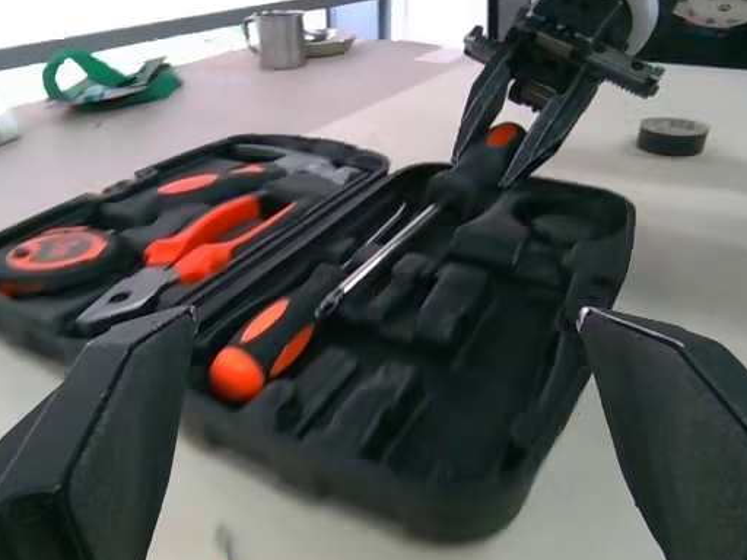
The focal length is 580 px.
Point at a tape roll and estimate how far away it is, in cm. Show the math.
Position in the image: (673, 133)
Endpoints: (638, 133), (705, 140)
Apparent size = √((705 - 638)² + (140 - 133)²) = 67 px
True size ≈ 4.9 cm
Depth = focal length × true size / apparent size = 580 × 4.9 / 67 = 42.4 cm
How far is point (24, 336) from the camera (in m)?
0.238
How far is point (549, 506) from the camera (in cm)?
17.9
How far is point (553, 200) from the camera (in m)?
0.324
